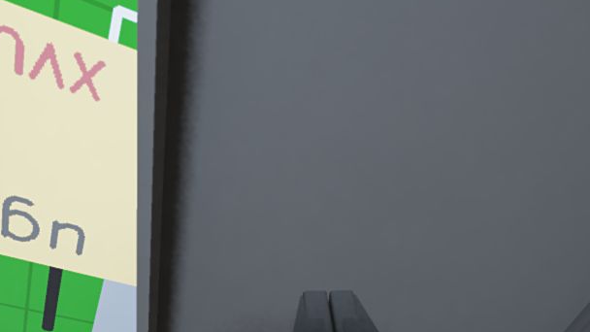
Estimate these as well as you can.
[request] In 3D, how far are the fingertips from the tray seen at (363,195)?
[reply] Approx. 3.5 centimeters.
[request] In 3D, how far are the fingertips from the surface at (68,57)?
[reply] Approx. 9.6 centimeters.
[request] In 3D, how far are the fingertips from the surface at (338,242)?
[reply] Approx. 2.6 centimeters.
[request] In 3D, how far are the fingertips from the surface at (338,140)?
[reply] Approx. 4.7 centimeters.
